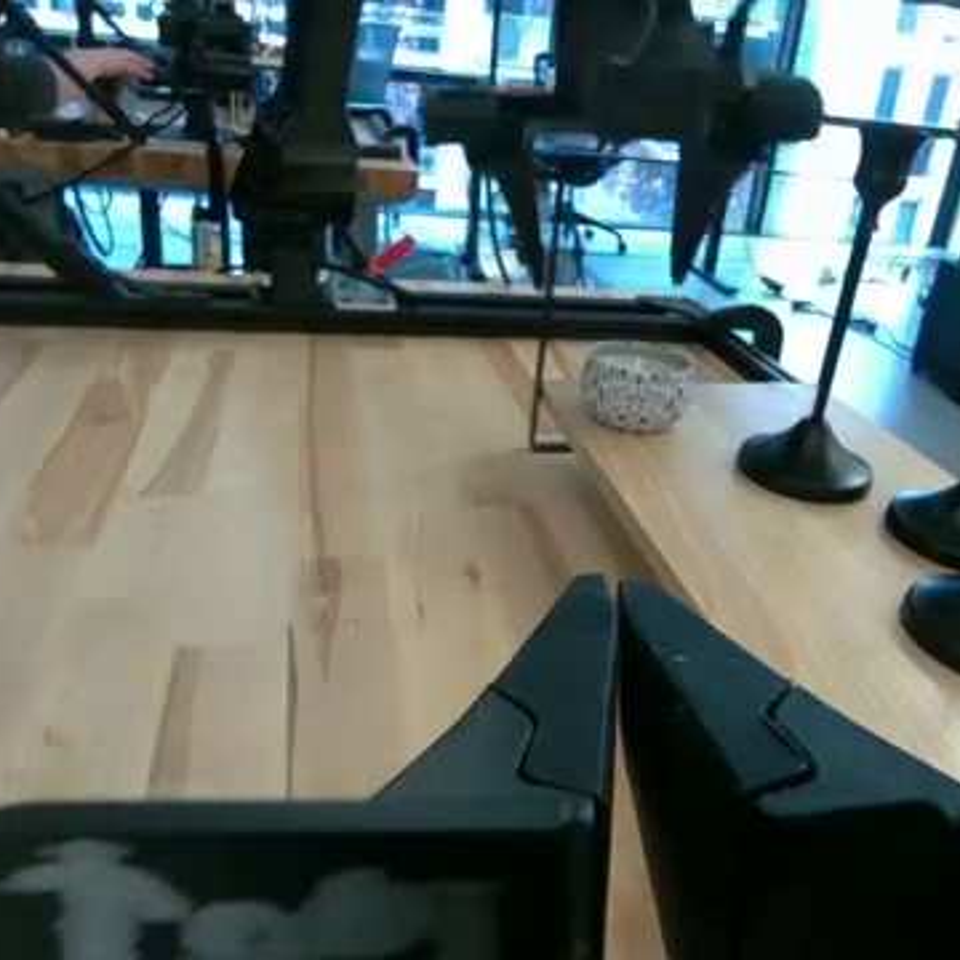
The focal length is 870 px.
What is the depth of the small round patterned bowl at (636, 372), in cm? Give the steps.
Actual span ≈ 5.7 cm
Edge pixels: (585, 378), (688, 396)
Span in the image = √((688 − 585)² + (396 − 378)²) = 105 px
Distance = focal length × actual span / span in the image = 870 × 5.7 / 105 = 47.2 cm
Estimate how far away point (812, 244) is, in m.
4.439
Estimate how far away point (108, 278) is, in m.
0.684
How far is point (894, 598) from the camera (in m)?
0.345
